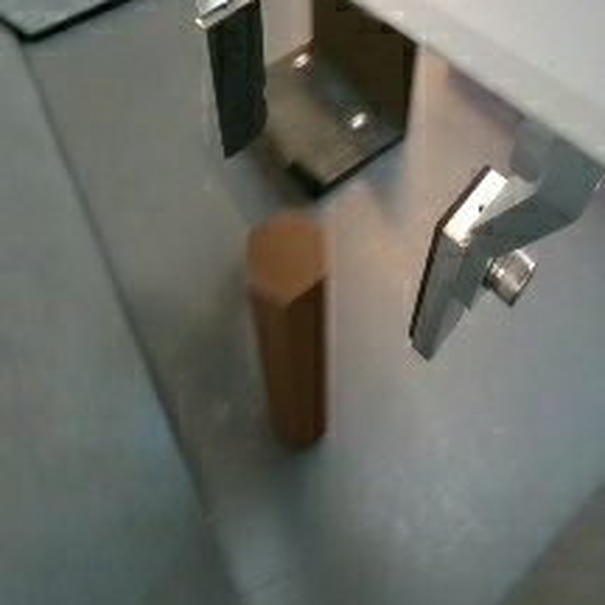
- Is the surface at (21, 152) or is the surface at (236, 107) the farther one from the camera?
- the surface at (21, 152)
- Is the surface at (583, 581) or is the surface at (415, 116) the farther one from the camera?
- the surface at (415, 116)
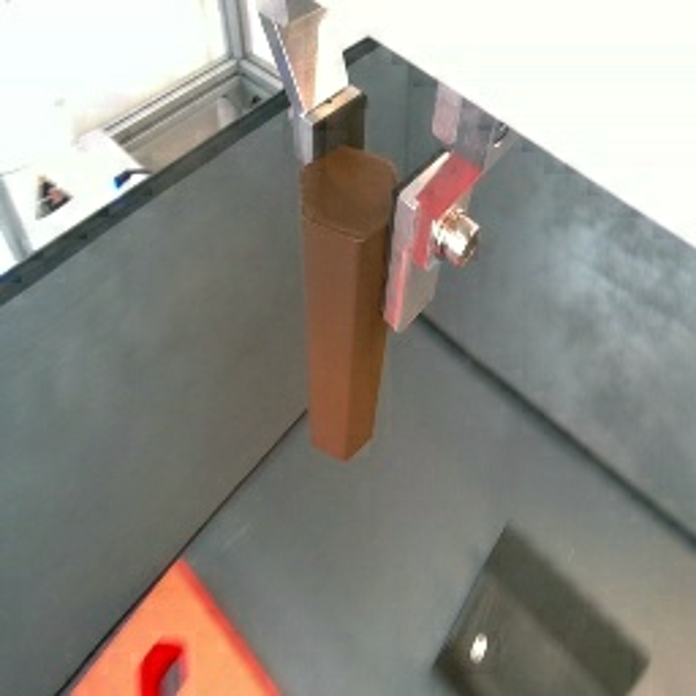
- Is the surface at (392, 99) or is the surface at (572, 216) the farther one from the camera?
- the surface at (392, 99)
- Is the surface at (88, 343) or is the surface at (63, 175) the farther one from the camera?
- the surface at (63, 175)
